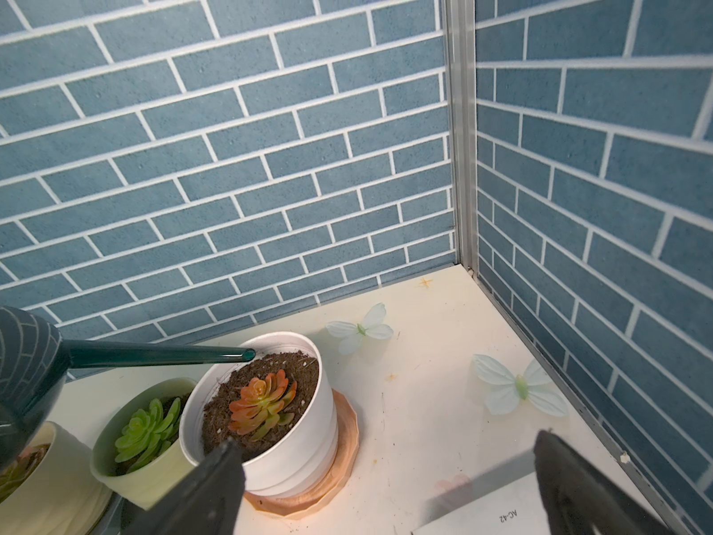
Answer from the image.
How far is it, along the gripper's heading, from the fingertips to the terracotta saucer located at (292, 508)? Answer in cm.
11.0
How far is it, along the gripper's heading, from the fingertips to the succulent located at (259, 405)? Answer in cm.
13.6
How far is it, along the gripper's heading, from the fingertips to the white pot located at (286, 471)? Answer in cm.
9.7
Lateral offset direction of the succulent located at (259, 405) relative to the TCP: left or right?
left
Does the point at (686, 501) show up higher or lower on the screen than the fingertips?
lower
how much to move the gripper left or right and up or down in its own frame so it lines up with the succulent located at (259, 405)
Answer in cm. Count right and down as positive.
[-11.5, 13.6]
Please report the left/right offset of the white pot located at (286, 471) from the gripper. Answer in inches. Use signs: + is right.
-3.3
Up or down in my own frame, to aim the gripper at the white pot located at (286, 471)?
down
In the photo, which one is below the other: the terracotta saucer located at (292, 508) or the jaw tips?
the terracotta saucer located at (292, 508)
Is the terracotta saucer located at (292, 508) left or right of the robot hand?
left
